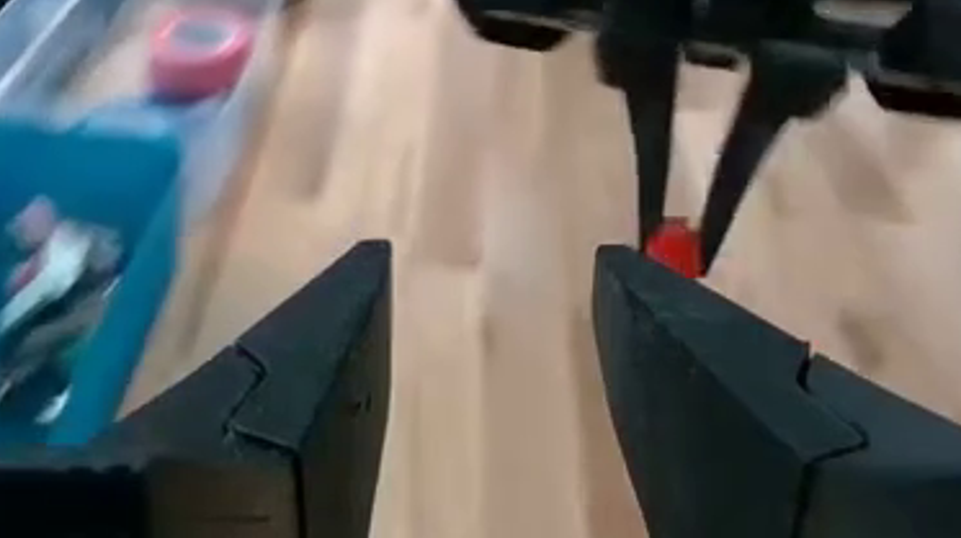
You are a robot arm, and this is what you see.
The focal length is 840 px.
distance from camera to the tape roll? 51 centimetres
Measure the sideways offset of the tape roll from the jaws. 15 centimetres to the left
